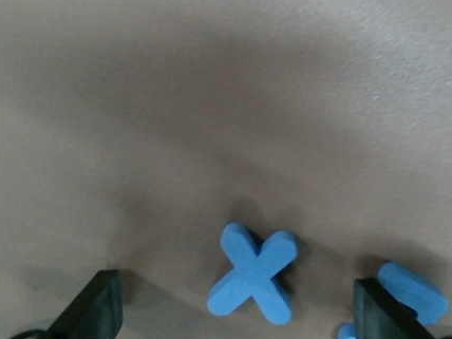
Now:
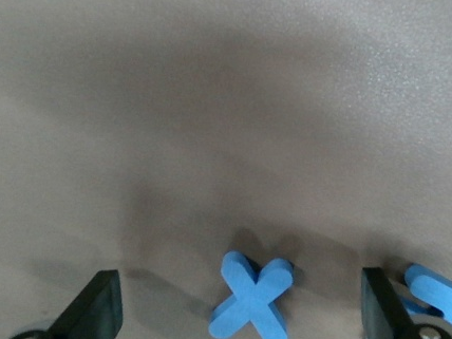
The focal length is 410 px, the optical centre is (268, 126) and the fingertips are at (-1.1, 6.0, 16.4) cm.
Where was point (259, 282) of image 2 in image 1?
[261, 255]
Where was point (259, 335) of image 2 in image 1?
[261, 311]
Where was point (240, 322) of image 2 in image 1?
[241, 297]
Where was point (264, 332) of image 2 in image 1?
[266, 308]
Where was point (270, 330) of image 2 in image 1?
[273, 305]
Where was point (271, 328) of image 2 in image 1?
[274, 304]
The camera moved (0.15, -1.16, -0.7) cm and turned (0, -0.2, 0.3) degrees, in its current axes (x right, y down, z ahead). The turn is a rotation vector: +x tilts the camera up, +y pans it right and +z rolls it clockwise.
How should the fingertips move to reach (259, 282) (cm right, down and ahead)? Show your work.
Match in image 1: (261, 255)
Lens distortion: small
Without the rotation = (261, 255) rotated by (0, 0.2, -0.3) degrees = (263, 255)
Disparity in y = 255 - 282 = -27 px
Pixels from centre = 255 - 126 = 129 px
Depth = (focal length * move down - pixels from centre * move ahead) / disparity = (410 * (-1.16) - 129 * (-0.7)) / (-27) = (-475.6 - (-90.3)) / (-27) = -385.3 / (-27) = 14.3 cm
Right of the camera = (x - centre x) * depth / focal length = (259 - 268) * 14.3 / 410 = -0.3 cm
Down from the camera = (y - centre y) * depth / focal length = (282 - 126) * 14.3 / 410 = 5.4 cm
Offset = (right, down, depth) - fingertips = (-0.3, 5.4, 14.3) - (-1.1, 6.0, 16.4) = (0.8, -0.6, -2.1) cm
Would closing now pinch that exact spot? yes
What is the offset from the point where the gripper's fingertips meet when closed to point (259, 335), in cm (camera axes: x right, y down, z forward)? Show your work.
Match in image 1: (261, 311)
Lens distortion: small
Without the rotation = (261, 311) rotated by (0, 0.2, -0.3) degrees = (263, 311)
Disparity in y = 311 - 335 = -24 px
Pixels from centre = 311 - 126 = 185 px
Depth = (focal length * move down - pixels from centre * move ahead) / disparity = (410 * (-1.16) - 185 * (-0.7)) / (-24) = (-475.6 - (-129.5)) / (-24) = -346.1 / (-24) = 14.4 cm
Right of the camera = (x - centre x) * depth / focal length = (259 - 268) * 14.4 / 410 = -0.3 cm
Down from the camera = (y - centre y) * depth / focal length = (335 - 126) * 14.4 / 410 = 7.3 cm
Offset = (right, down, depth) - fingertips = (-0.3, 7.3, 14.4) - (-1.1, 6.0, 16.4) = (0.8, 1.3, -2.0) cm
Would closing now pinch that exact spot? maybe
